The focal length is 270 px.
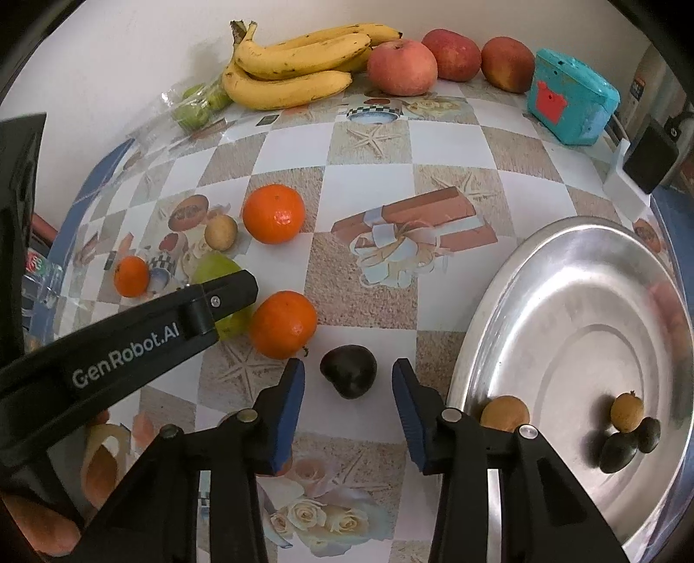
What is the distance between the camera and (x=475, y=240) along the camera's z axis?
0.484 ft

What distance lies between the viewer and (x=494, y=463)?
0.198 ft

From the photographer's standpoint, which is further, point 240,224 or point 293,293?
point 240,224

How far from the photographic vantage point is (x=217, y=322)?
132mm

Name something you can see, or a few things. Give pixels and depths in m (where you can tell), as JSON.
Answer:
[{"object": "dark plum", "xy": [348, 370], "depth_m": 0.119}, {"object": "round metal tray", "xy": [577, 329]}, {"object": "turquoise box", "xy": [573, 100]}]

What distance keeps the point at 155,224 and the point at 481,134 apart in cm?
32.3

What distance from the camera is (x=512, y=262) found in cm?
10.8

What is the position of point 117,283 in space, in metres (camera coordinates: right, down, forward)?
(-0.193, -0.012, 0.162)

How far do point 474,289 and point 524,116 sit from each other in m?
0.22

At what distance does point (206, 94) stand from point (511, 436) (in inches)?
16.21

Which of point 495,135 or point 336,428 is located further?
point 495,135

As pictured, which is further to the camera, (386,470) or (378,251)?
(378,251)

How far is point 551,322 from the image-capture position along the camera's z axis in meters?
0.12

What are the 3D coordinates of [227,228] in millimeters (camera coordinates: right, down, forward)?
(-82, -48, 166)

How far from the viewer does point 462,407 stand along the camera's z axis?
0.09 meters

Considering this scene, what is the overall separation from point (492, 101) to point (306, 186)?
0.23m

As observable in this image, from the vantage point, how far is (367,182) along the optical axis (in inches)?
6.92

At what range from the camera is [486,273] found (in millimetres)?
140
